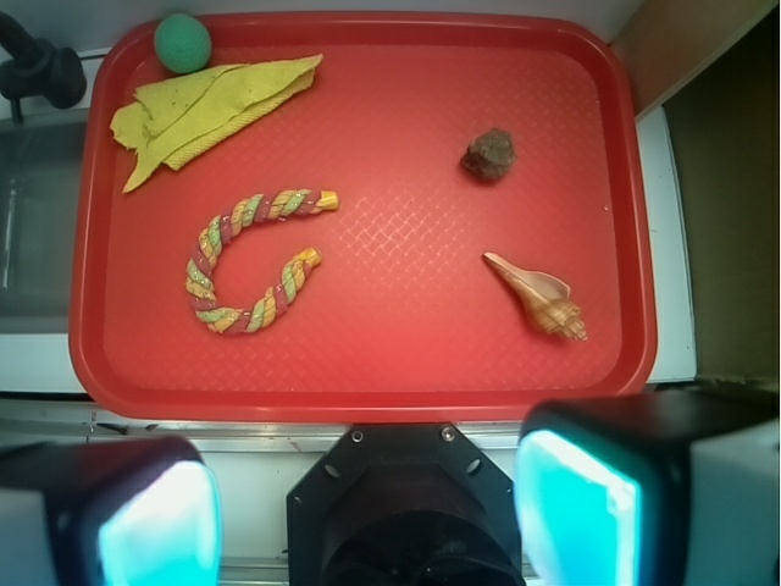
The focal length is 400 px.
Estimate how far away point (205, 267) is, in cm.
27.6
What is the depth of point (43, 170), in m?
0.298
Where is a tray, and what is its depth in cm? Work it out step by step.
Location: (367, 380)
Endpoints: (78, 217), (643, 217)
Size in the image = 643 - 78 = 565 px
Physical size ≈ 41.0 cm
Depth = focal length × physical size / size in the image = 400 × 41.0 / 565 = 29.0 cm
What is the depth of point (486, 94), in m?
0.299
